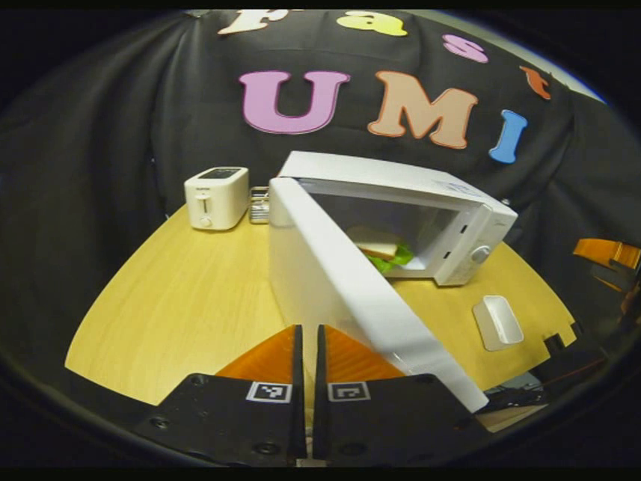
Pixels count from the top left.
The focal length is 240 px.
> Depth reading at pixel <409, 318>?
133mm.
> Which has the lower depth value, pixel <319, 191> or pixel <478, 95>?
Pixel <319, 191>.
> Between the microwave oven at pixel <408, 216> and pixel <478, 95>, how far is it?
569mm.
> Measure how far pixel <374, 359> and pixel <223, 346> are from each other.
275mm.
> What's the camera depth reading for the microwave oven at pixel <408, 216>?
494mm.
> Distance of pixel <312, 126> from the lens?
616mm.
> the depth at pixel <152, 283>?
368mm.
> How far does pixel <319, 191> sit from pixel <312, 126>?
432mm.
